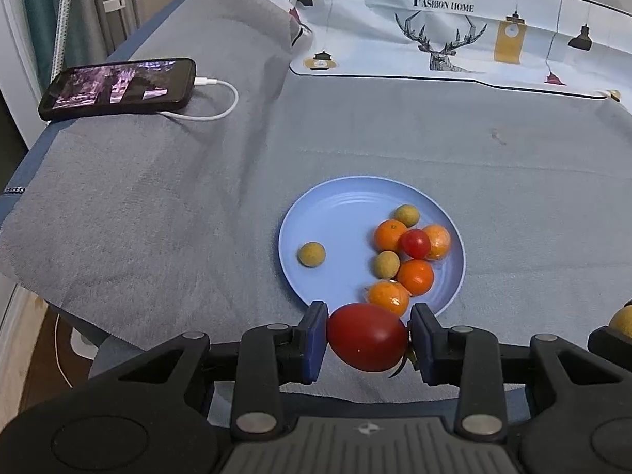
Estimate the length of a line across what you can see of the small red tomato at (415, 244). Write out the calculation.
Actual span ≈ 3.2 cm
Opposite edges: (398, 244), (430, 244)
Apparent span = 430 - 398 = 32 px
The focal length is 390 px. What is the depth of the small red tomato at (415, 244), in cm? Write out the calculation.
Distance from the camera = focal length × actual span / apparent span = 390 × 3.2 / 32 = 39.0 cm
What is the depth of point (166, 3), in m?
0.82
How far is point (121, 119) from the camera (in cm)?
28.0
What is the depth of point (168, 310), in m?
0.25
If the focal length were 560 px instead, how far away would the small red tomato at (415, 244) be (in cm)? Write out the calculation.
Distance from the camera = focal length × actual span / apparent span = 560 × 3.2 / 32 = 56.0 cm
